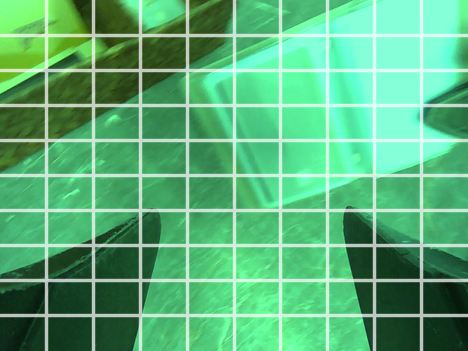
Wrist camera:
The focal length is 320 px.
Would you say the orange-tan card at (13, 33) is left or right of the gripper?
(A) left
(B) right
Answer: (A)
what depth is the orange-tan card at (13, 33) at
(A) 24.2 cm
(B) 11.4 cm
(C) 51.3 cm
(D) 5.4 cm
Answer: (A)
